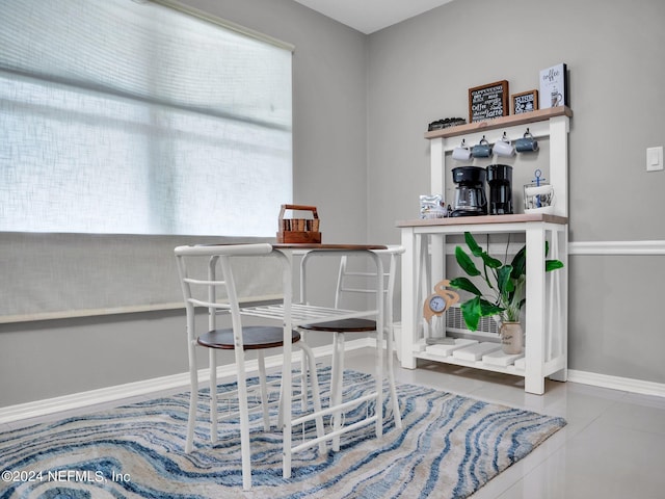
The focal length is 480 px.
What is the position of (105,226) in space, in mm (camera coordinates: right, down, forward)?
(-1149, -118, 2430)

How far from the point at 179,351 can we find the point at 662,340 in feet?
8.50

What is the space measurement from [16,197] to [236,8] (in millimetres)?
1742

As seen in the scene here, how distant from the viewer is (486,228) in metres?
2.64

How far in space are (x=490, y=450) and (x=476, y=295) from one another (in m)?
1.28

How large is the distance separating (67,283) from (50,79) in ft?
3.17

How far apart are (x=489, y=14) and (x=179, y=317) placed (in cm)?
275

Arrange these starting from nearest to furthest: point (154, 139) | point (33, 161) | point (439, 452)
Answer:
point (439, 452), point (33, 161), point (154, 139)

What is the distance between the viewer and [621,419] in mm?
2123

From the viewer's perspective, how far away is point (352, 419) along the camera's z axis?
6.90 ft

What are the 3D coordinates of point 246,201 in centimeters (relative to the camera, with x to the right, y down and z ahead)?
(-54, -31, 304)

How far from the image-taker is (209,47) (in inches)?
113

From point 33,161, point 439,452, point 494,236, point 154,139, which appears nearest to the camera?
point 439,452

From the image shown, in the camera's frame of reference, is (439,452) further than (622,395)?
No

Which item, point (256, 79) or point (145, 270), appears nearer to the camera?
point (145, 270)

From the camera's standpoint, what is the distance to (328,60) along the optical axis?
11.9ft

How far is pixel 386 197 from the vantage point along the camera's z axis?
12.4 ft

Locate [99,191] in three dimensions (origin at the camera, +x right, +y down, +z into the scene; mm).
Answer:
(-1170, -289, 2408)

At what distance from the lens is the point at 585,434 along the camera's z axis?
1948 millimetres

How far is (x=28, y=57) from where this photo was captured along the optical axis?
220 centimetres

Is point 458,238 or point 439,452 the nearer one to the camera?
point 439,452

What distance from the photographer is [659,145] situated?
248cm

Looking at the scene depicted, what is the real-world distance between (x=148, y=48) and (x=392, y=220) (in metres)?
2.06
